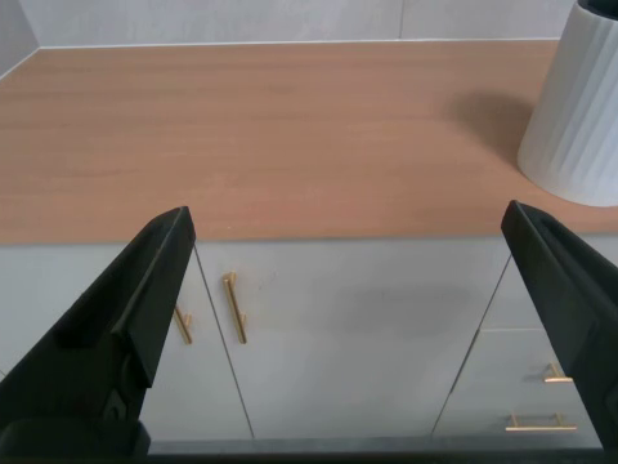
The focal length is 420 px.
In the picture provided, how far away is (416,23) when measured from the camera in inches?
35.18

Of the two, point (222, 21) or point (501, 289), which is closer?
point (501, 289)

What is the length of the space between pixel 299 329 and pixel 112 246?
29.3cm

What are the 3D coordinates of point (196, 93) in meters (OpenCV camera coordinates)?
(-0.199, -0.244, 0.748)

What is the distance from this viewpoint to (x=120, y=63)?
2.837 ft

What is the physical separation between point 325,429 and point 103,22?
103.6 cm

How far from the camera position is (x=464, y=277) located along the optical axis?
0.557 metres

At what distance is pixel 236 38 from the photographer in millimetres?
921

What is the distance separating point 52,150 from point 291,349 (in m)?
0.475

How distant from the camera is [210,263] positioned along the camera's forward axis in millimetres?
535

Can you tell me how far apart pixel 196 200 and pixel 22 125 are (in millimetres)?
383

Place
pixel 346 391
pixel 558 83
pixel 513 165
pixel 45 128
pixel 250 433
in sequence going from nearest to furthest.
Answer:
pixel 558 83, pixel 513 165, pixel 45 128, pixel 346 391, pixel 250 433

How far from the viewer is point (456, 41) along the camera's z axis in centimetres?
91.7

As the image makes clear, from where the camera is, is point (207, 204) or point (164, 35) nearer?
point (207, 204)

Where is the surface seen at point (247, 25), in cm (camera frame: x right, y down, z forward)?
(-13.1, -44.0, 90.1)

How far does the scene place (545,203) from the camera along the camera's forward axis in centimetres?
49.1

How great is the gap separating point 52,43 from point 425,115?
826mm

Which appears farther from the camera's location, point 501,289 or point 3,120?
point 3,120

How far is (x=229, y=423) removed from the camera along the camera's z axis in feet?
3.139

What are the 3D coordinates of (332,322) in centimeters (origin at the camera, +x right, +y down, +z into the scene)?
(3.6, 13.7, 63.5)

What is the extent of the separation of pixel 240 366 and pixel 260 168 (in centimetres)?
37.6

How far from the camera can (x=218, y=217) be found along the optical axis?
494 millimetres

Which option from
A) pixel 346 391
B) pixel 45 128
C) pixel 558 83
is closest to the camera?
pixel 558 83
